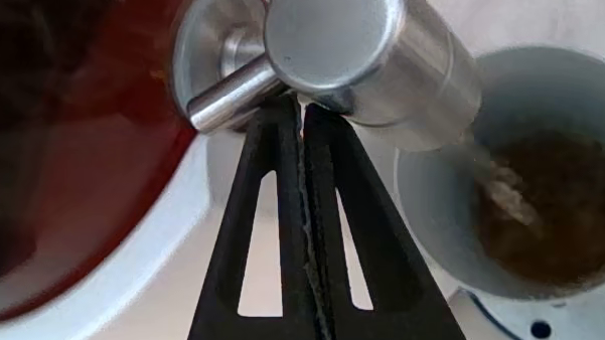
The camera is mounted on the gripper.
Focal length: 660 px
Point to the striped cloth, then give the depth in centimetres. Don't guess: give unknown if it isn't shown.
unknown
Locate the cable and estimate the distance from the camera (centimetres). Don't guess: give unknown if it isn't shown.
unknown
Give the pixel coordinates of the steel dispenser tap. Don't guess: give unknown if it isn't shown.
(368, 40)
